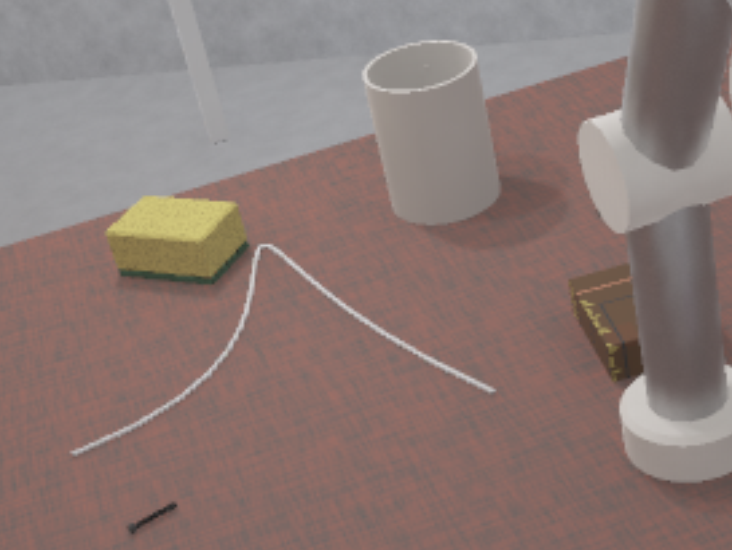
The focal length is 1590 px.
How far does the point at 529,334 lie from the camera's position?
1071 millimetres

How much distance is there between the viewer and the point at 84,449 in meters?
1.060

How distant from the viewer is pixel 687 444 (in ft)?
2.913

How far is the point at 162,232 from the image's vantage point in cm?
121.2

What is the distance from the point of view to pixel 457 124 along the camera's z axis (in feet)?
3.876

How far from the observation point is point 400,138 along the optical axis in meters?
1.189

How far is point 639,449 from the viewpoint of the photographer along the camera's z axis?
35.86 inches
